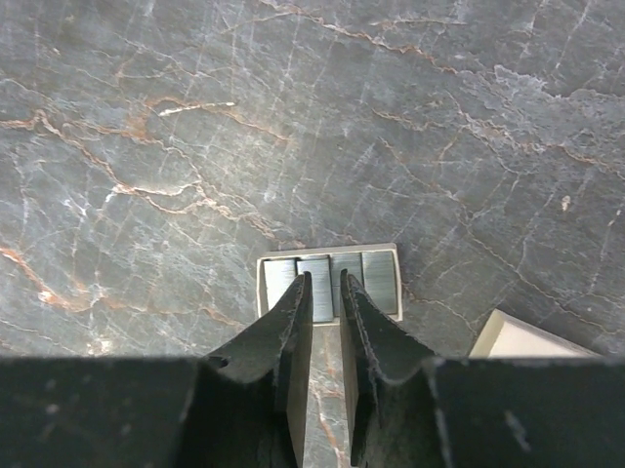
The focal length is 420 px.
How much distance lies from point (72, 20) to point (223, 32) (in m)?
0.067

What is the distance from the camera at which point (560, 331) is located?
0.556ft

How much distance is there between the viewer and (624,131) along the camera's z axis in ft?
0.509

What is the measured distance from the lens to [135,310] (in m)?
0.198

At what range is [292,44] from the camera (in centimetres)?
17.0

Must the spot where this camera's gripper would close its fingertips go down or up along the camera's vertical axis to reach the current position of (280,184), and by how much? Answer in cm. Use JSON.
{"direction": "up", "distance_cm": 3.8}

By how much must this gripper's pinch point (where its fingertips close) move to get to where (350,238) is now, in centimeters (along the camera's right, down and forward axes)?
(1.1, -1.5, 2.8)

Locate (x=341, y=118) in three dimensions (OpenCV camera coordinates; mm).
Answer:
(12, -47, 171)

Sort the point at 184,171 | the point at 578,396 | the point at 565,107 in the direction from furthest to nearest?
1. the point at 184,171
2. the point at 565,107
3. the point at 578,396

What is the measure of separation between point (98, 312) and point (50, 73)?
0.357 ft

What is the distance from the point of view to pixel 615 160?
0.515 ft

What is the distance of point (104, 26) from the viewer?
181 millimetres

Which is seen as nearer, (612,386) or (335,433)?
(612,386)

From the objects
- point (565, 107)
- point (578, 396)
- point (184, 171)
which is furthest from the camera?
point (184, 171)

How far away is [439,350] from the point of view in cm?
17.8

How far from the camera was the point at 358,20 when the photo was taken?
0.165m

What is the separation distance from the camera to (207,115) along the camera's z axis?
180 millimetres

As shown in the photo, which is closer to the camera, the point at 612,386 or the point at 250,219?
the point at 612,386

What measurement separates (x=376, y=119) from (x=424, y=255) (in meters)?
0.059

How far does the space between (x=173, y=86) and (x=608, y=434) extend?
187 mm

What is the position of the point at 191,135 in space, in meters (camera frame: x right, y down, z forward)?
(-0.051, -0.042, 0.182)

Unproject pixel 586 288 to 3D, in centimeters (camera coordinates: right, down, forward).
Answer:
(11.1, 2.2, 16.5)

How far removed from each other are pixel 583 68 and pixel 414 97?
0.209 ft

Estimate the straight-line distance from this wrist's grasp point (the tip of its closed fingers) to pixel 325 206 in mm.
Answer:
40

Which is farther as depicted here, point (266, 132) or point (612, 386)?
point (266, 132)

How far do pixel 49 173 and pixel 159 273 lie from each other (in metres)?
0.068

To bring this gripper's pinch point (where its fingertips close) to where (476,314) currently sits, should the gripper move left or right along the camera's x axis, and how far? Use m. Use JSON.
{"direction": "right", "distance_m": 0.064}
